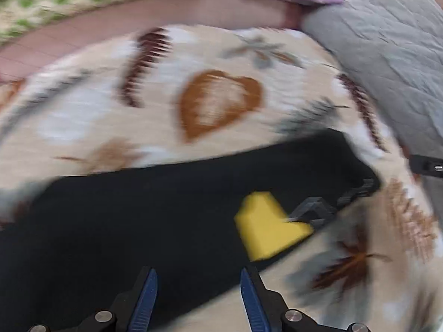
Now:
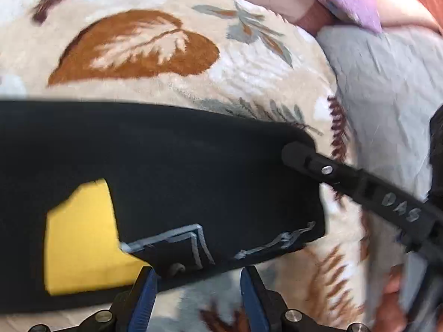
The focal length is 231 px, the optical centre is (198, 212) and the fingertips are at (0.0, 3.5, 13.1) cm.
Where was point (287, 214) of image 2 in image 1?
[349, 178]
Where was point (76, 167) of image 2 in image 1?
[236, 191]
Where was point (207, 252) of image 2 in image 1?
[331, 207]
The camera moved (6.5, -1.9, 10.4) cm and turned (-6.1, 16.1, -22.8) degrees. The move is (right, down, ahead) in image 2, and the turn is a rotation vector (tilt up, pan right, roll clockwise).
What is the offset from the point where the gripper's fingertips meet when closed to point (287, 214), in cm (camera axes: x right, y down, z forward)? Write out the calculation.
In image 1: (349, 178)
Lens distortion: too large to triangulate
Depth by eye ≈ 17.2 cm
Right of the camera ≈ 7.1 cm
Down from the camera ≈ 0.1 cm
Offset = (right, down, depth) - fingertips = (7.1, 0.1, 17.2) - (0.0, 3.5, 13.1) = (7.1, -3.4, 4.1) cm
Would the fingertips close on that exact spot? no
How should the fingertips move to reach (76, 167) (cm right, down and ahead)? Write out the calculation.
In image 1: (236, 191)
Lens distortion: too large to triangulate
Depth by eye ≈ 12.0 cm
Right of the camera ≈ -7.1 cm
Down from the camera ≈ -2.6 cm
Offset = (right, down, depth) - fingertips = (-7.1, -2.6, 12.0) - (0.0, 3.5, 13.1) = (-7.1, -6.1, -1.1) cm
Would the fingertips close on that exact spot? no
